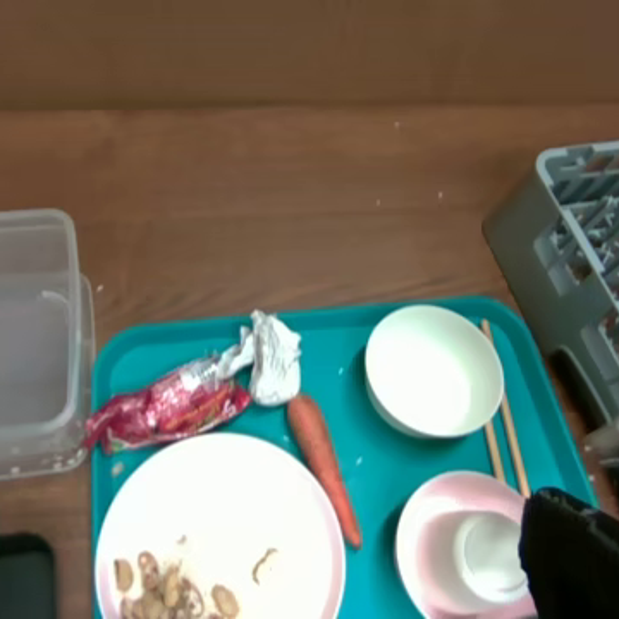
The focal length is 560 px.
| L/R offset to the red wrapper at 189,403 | Left by 2.3 inches |
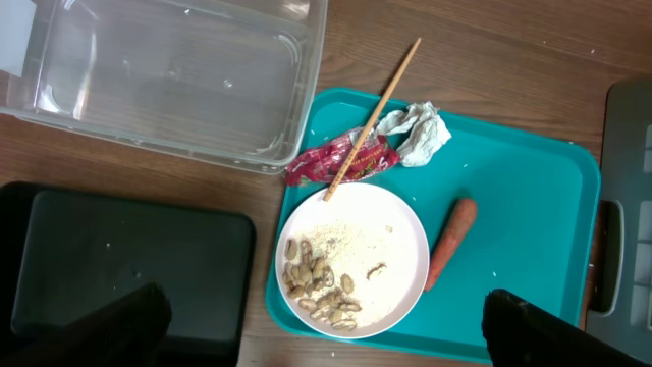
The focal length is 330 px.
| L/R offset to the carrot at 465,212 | Right by 6.7 inches |
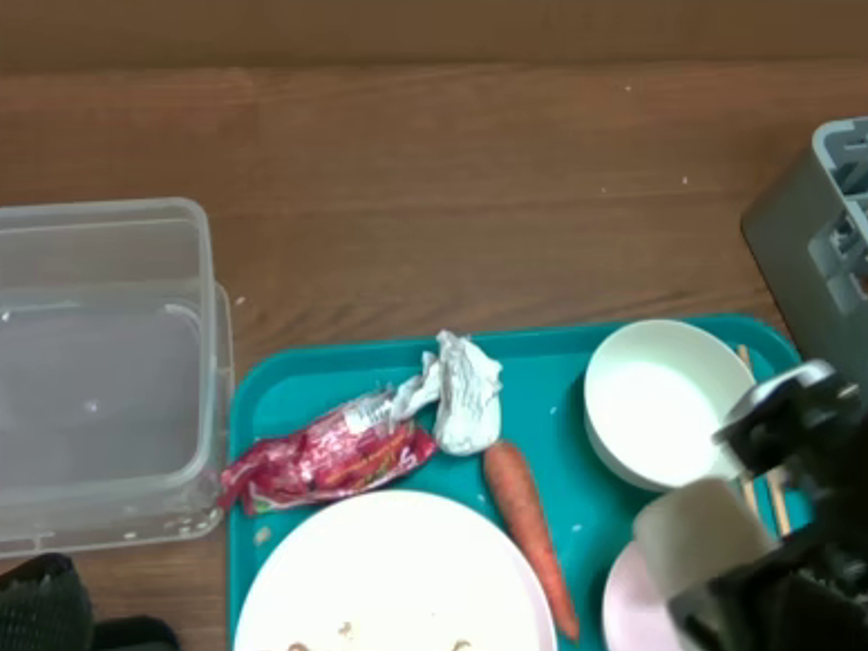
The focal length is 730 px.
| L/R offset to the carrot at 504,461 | Right by 1.8 inches |
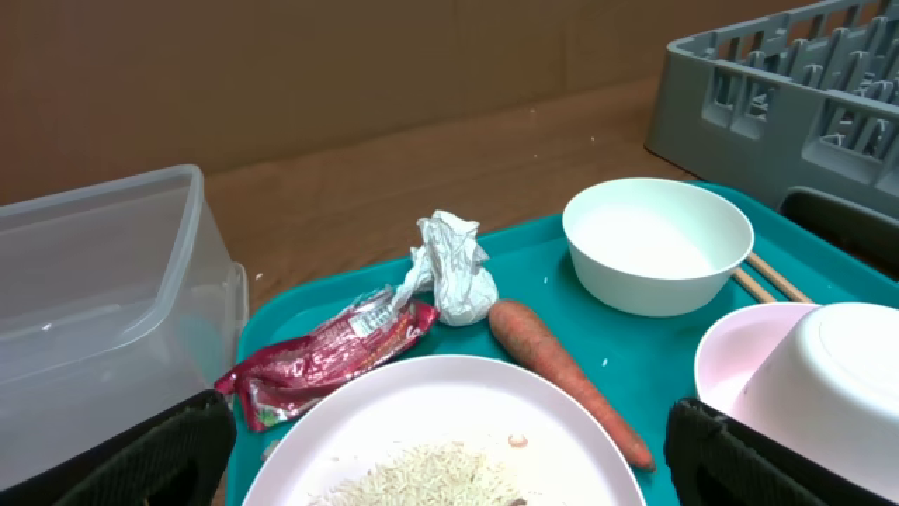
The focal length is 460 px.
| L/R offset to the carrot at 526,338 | Right by 1.8 inches |
